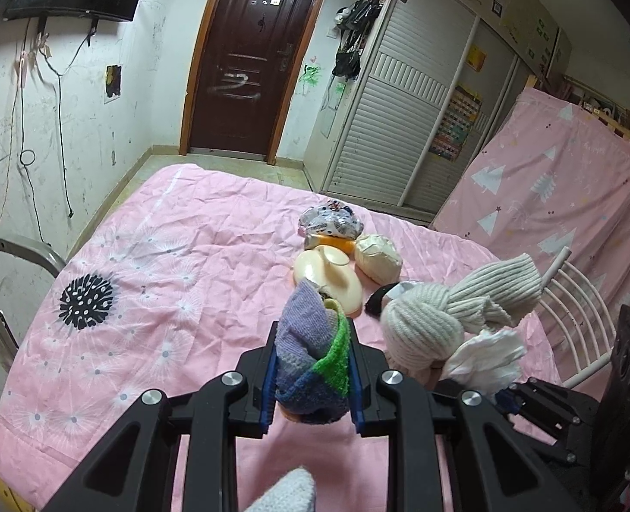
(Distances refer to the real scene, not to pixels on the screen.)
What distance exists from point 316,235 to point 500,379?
0.666 feet

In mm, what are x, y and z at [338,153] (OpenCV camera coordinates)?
(172, -733, 1791)

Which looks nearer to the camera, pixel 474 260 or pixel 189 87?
pixel 474 260

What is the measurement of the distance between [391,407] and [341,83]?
204.5cm

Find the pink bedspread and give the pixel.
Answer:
[159,271]

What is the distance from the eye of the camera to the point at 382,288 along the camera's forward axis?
0.226 meters

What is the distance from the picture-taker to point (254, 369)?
0.082m

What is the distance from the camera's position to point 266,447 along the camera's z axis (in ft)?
0.377

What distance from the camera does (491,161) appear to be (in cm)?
132.0

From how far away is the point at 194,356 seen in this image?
0.474ft

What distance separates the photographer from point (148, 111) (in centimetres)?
161.2

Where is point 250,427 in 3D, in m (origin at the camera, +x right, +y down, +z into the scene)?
(-0.018, 0.047, 0.061)

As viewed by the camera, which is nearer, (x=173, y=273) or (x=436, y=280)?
(x=173, y=273)

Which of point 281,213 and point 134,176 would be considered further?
point 134,176

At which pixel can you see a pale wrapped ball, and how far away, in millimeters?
(377, 256), 240 millimeters

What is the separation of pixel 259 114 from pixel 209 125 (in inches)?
18.00

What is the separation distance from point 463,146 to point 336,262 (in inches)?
95.24

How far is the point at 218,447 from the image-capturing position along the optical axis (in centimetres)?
4.8

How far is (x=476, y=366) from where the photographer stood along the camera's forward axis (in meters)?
0.126

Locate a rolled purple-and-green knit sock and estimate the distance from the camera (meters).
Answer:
(312, 358), 0.088 meters
